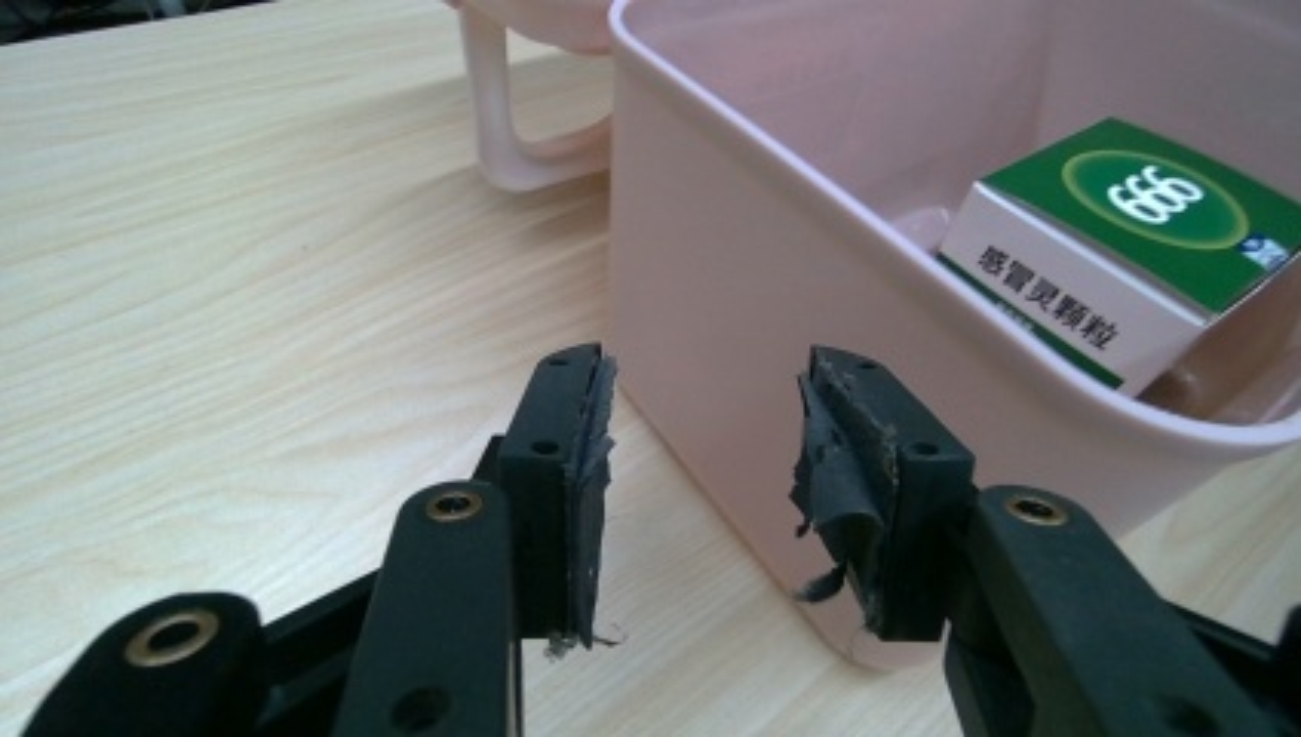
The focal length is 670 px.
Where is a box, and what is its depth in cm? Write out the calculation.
Pixel: (1118, 237)
Edges: (1018, 162), (1226, 314)
Apparent size = √((1226 - 1018)² + (314 - 162)²) = 258 px
Actual size ≈ 7.6 cm
Distance from the camera = focal length × actual size / apparent size = 670 × 7.6 / 258 = 19.7 cm
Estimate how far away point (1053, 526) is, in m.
0.067
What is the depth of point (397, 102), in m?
0.357
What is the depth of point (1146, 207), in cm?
20.5
